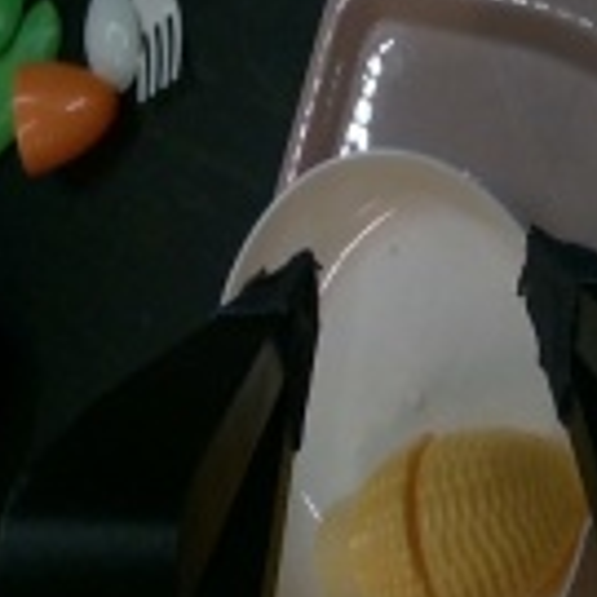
Estimate the distance from the camera to the carrot at <50, 108>. Round it. 12 in, roughly.
Say the depth of point <28, 276>. Round it. 14 in from the camera.
Say how far the carrot at <50, 108> is from the fork at <152, 2>. Round it. About 2 in.
From where this photo was taken, how far away is the fork at <152, 2>? Round it. 12 in, roughly.
